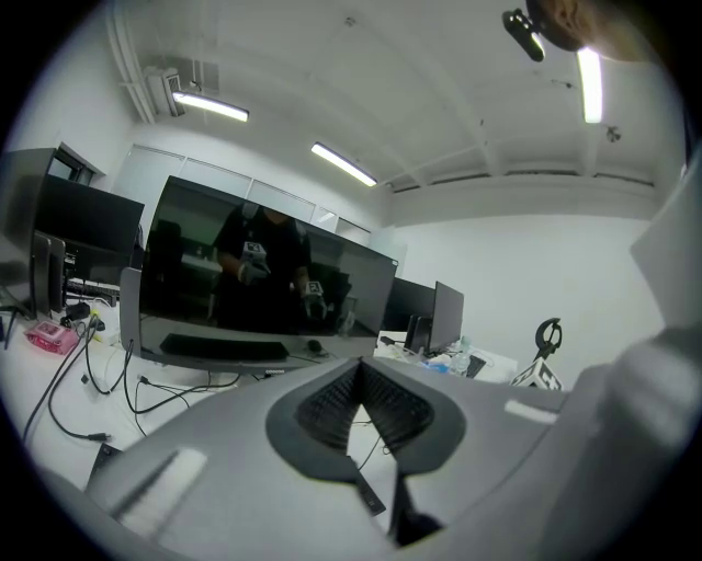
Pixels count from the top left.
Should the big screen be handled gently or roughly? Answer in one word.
Gently

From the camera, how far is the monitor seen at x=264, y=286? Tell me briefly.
Around 31 cm.

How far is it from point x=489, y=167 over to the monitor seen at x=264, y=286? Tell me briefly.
Approximately 334 cm.

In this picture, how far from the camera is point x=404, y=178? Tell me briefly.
Looks like 336 cm.

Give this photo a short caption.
Cluttered white desk with screens and cables

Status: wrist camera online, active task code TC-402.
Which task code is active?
The active task code is TC-402.

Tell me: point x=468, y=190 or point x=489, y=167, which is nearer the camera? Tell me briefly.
That would be point x=489, y=167.

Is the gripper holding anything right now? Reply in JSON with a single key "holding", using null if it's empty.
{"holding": null}

